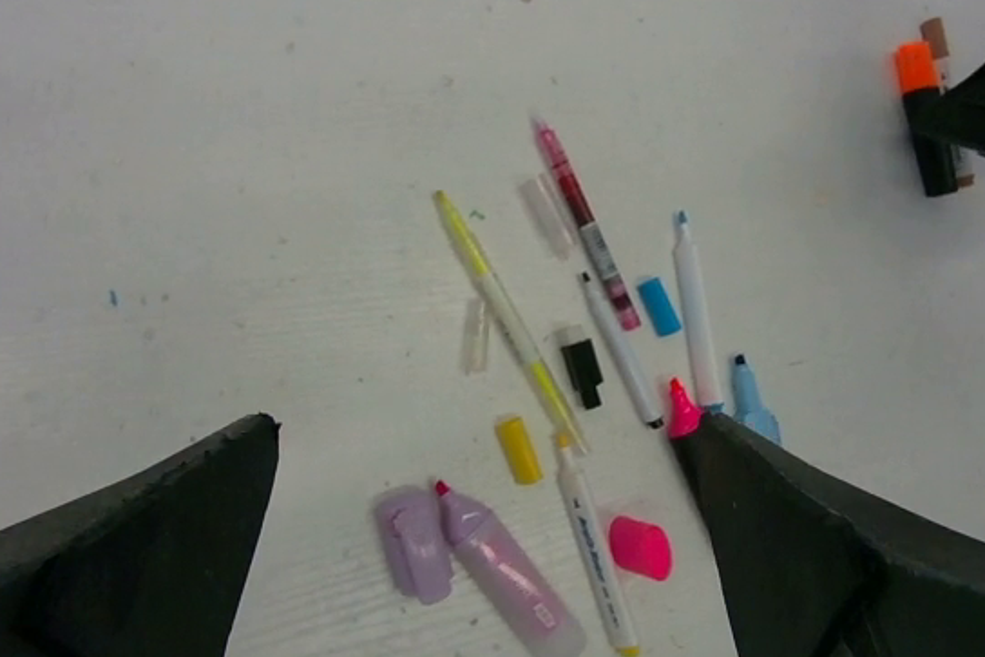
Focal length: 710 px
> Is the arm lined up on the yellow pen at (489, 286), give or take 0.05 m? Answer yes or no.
No
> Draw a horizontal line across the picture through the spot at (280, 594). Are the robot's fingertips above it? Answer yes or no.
Yes.
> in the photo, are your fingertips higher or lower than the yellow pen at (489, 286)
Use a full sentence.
The fingertips are lower in the photo.
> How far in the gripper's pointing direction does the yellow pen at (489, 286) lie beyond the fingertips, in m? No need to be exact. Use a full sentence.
Depth-wise, along the approach, the yellow pen at (489, 286) lies in front of the fingers by 0.15 m.
